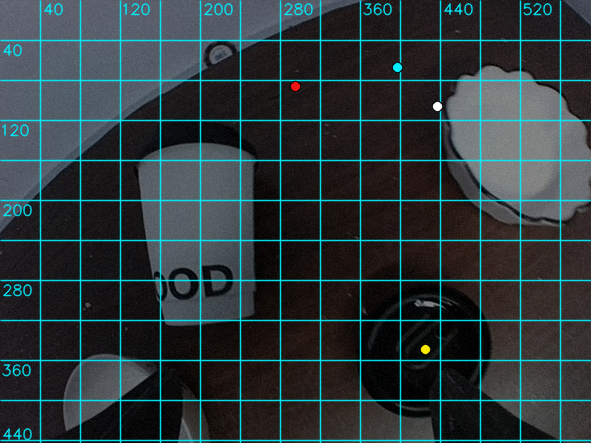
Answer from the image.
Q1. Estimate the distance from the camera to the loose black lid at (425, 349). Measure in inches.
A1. about 7.5 in

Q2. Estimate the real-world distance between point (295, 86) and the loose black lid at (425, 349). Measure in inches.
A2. about 9.8 in

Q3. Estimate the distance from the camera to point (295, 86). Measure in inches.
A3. about 10.7 in

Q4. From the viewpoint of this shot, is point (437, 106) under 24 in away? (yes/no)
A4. yes

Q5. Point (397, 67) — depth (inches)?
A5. about 10.3 in

